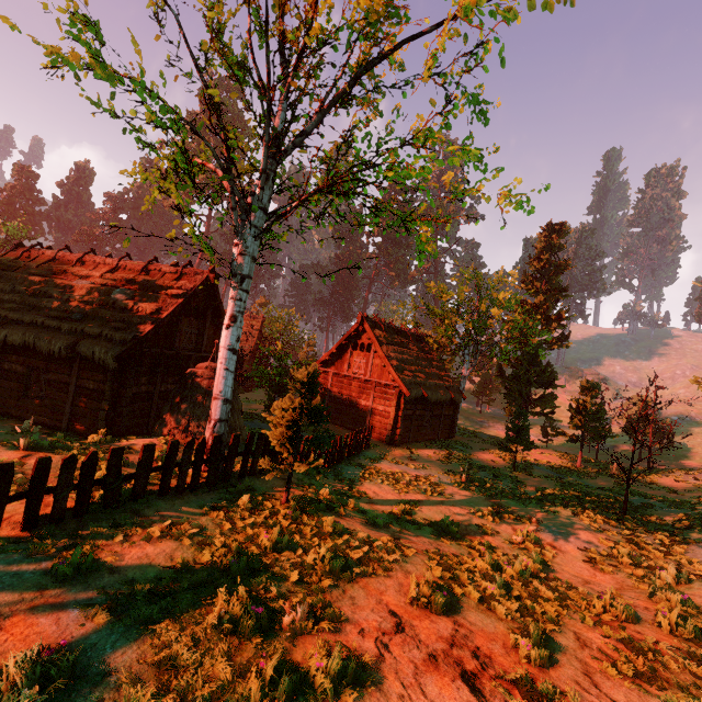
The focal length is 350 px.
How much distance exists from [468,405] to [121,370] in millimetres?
53188

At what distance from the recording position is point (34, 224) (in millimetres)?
64375

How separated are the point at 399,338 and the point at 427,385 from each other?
410 centimetres

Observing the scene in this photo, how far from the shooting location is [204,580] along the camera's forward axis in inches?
207

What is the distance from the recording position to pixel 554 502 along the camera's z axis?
47.2 feet

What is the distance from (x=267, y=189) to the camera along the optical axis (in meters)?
10.3

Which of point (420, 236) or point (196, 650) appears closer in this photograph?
point (196, 650)

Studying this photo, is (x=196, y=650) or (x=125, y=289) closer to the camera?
(x=196, y=650)

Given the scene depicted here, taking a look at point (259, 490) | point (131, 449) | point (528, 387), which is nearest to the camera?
point (259, 490)

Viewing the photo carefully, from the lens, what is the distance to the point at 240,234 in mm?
10914

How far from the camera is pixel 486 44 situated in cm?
842

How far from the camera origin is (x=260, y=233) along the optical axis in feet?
32.9

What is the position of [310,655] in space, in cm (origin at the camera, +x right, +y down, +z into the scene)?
(-48, 364, 420)

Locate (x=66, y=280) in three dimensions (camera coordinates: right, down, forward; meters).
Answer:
(-13.99, -3.48, 17.25)

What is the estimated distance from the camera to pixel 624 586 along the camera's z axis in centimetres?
870

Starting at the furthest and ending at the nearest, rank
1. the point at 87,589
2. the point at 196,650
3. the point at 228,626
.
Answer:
the point at 87,589
the point at 228,626
the point at 196,650

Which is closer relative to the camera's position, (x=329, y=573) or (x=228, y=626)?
(x=228, y=626)

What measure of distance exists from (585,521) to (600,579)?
13.4 feet

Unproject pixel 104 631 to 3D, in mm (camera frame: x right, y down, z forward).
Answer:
(-2913, 3315, 4152)

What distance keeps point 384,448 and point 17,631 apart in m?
17.5

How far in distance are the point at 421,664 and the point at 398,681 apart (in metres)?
0.48

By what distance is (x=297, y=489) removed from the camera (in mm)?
10359

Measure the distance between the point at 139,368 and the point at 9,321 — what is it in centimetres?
601
